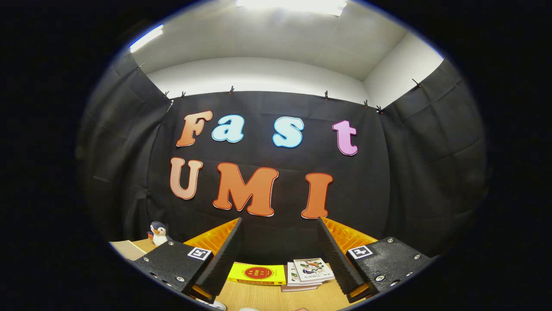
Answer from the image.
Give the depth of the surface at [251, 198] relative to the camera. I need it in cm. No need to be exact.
I'd say 75 cm.
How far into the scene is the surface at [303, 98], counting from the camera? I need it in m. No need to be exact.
Maybe 0.99 m.
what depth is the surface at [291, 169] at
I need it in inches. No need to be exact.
It's 31 in away.
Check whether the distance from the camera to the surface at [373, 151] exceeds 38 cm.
Yes
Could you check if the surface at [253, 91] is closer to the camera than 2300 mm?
Yes
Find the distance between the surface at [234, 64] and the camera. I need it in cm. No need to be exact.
About 169 cm.
